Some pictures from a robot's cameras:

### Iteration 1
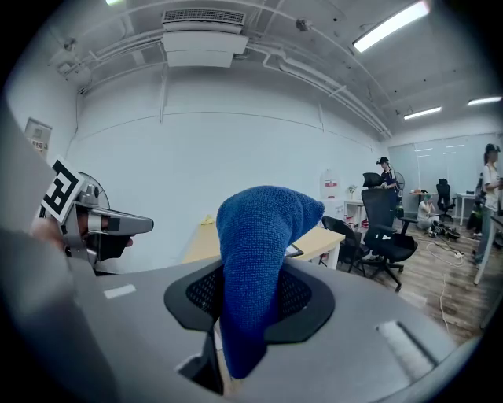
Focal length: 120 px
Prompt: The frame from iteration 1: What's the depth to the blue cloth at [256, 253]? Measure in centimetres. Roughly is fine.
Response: 7cm

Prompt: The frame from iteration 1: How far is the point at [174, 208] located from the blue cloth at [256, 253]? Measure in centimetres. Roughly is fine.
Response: 148cm


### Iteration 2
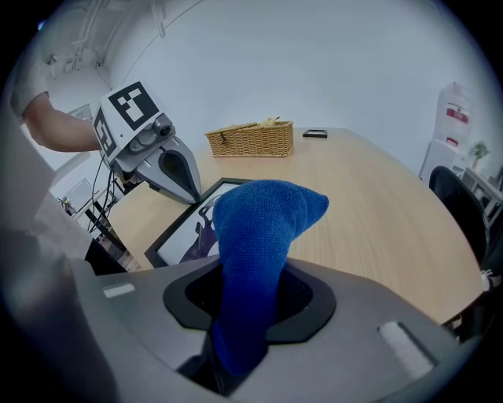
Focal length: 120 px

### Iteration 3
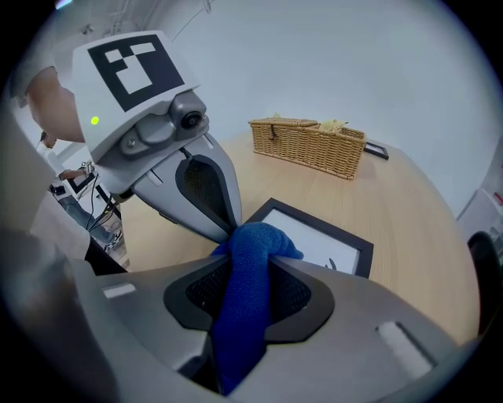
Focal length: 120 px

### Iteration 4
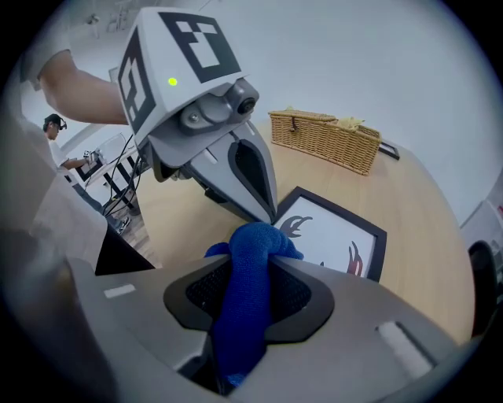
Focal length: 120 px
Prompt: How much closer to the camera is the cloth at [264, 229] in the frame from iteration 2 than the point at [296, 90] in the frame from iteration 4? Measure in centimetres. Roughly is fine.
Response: 55cm

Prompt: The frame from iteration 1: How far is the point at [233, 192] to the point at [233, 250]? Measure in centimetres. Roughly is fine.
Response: 139cm

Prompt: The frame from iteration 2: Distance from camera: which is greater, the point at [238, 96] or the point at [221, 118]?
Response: the point at [221, 118]

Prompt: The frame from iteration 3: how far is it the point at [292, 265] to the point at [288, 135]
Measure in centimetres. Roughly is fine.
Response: 28cm

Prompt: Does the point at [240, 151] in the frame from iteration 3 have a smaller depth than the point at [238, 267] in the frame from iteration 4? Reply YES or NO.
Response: NO

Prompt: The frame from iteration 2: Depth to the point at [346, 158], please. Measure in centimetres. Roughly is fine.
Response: 27cm

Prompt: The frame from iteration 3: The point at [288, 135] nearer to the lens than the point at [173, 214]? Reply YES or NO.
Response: NO

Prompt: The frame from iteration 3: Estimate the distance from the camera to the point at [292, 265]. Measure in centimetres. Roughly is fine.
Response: 7cm

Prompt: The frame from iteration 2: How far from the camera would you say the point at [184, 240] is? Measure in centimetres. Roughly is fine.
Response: 14cm

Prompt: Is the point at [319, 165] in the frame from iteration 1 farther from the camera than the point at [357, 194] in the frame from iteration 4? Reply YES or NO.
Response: YES

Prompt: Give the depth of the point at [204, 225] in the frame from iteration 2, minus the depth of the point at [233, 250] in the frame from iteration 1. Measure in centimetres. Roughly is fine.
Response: 9cm

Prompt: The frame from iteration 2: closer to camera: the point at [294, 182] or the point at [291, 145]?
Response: the point at [294, 182]

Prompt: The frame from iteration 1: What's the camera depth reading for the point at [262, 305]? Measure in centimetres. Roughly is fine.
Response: 7cm

